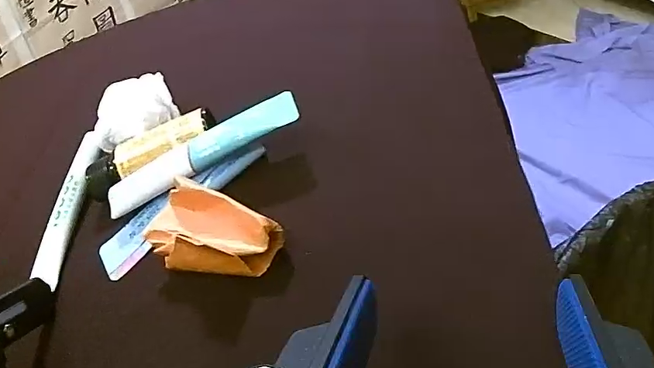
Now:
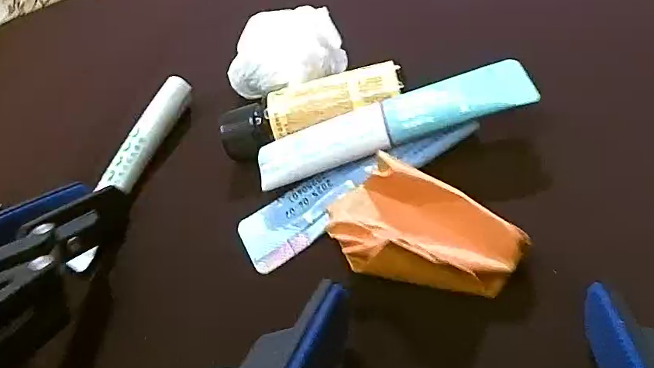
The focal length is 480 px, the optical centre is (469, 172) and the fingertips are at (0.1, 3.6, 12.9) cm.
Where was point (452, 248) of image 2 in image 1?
[223, 239]
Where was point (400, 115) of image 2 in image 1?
[198, 147]
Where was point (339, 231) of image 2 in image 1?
[151, 237]
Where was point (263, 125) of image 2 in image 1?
[113, 170]
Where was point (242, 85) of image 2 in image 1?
[104, 142]
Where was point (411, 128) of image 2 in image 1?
[204, 156]
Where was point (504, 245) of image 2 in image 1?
[258, 232]
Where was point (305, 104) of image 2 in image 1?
[140, 150]
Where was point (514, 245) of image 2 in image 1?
[262, 231]
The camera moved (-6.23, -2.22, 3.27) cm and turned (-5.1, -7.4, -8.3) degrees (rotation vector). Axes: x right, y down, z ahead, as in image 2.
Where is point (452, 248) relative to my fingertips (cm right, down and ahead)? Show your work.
In image 1: (223, 239)
Lens distortion: too large to triangulate
Depth by eye ≈ 12.6 cm
Right of the camera = (x − centre x) × depth / focal length = (452 − 469) × 12.6 / 480 = -0.4 cm
Down from the camera = (y − centre y) × depth / focal length = (248 − 172) × 12.6 / 480 = 2.0 cm
Offset = (right, down, depth) − fingertips = (-0.4, 2.0, 12.6) − (0.1, 3.6, 12.9) = (-0.5, -1.6, -0.3) cm
Would closing now pinch that exact spot? maybe
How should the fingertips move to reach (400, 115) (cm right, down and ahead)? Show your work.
In image 1: (198, 147)
Lens distortion: too large to triangulate
Depth by eye ≈ 15.5 cm
Right of the camera = (x − centre x) × depth / focal length = (400 − 469) × 15.5 / 480 = -2.2 cm
Down from the camera = (y − centre y) × depth / focal length = (115 − 172) × 15.5 / 480 = -1.8 cm
Offset = (right, down, depth) − fingertips = (-2.2, -1.8, 15.5) − (0.1, 3.6, 12.9) = (-2.3, -5.4, 2.6) cm
Would closing now pinch that exact spot? no
